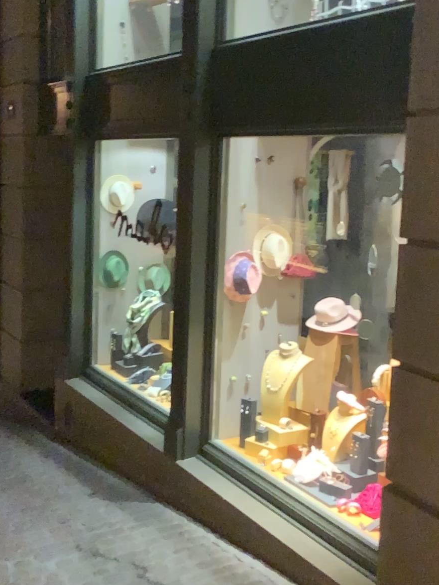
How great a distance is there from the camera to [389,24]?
324 cm

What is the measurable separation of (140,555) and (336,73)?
97.6 inches

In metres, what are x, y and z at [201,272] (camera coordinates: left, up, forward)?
(0.11, 0.12, 4.64)

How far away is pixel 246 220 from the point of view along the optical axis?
188 inches

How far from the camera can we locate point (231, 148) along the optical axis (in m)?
4.62

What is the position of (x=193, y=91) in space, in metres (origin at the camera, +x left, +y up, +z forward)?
(0.14, 1.12, 4.40)

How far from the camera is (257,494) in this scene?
4.24 m

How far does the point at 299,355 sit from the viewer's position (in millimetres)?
4750

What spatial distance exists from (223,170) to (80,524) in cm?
211

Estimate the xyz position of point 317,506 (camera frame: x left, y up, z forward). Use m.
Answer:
(-0.47, -1.02, 3.90)

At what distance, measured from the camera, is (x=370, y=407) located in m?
4.46

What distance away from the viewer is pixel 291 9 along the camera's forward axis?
467 cm

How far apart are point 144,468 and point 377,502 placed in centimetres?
170

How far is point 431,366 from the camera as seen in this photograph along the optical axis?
2.90m

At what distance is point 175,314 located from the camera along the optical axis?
4.66 metres
